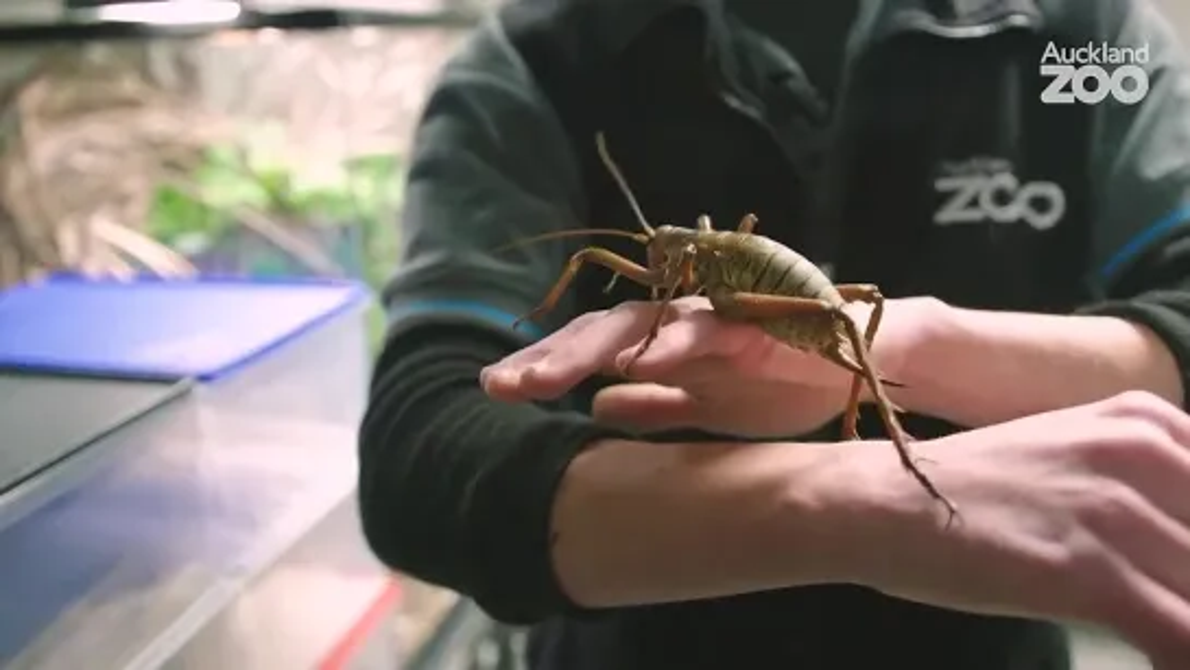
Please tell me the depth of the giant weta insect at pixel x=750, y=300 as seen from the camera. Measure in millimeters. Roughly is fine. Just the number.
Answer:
828
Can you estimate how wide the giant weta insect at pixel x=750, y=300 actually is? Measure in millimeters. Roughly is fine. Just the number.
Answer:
77
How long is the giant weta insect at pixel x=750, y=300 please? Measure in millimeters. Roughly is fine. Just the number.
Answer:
200
